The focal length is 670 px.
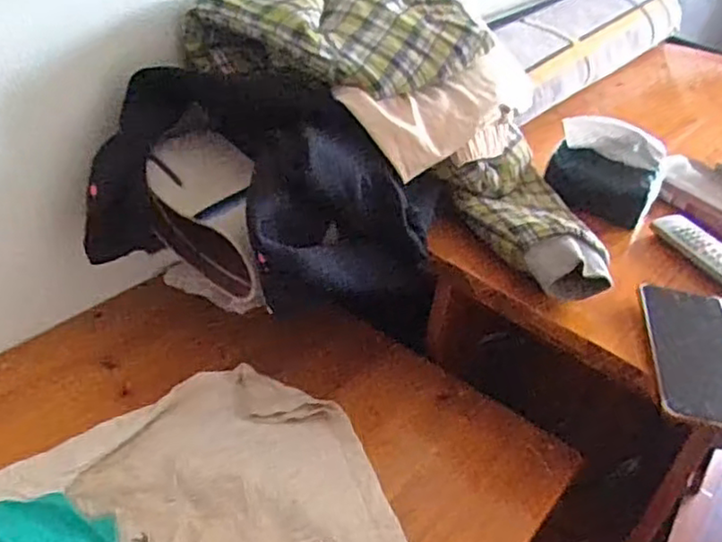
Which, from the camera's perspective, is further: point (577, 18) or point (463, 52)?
point (577, 18)

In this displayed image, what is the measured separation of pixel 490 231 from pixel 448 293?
0.088 meters

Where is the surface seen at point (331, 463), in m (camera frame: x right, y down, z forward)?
(-0.026, 0.171, 0.594)

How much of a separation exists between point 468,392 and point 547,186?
0.868ft

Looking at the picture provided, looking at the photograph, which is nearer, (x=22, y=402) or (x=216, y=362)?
(x=22, y=402)

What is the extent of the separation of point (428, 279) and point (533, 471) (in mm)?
222

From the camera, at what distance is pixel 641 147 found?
0.772 meters

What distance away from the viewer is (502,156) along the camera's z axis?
2.502 feet

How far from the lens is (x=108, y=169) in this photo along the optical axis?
2.051 ft

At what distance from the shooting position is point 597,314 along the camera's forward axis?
661 millimetres

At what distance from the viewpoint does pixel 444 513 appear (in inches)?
23.30

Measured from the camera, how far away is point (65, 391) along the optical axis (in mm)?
637

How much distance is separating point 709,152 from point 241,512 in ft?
2.847

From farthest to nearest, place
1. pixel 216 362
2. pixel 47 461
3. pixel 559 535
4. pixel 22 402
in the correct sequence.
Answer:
pixel 559 535 > pixel 216 362 > pixel 22 402 > pixel 47 461

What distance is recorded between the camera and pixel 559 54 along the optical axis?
3.407 feet

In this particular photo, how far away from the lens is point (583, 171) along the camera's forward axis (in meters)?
0.759

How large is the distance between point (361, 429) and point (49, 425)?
0.928ft

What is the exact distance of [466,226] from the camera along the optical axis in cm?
70.0

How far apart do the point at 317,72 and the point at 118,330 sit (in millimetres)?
337

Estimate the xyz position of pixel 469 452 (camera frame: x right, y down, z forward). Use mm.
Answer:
(105, 176, 646)

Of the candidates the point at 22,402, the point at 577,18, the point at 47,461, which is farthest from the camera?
the point at 577,18

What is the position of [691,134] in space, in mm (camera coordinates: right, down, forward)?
(529, -218, 1073)
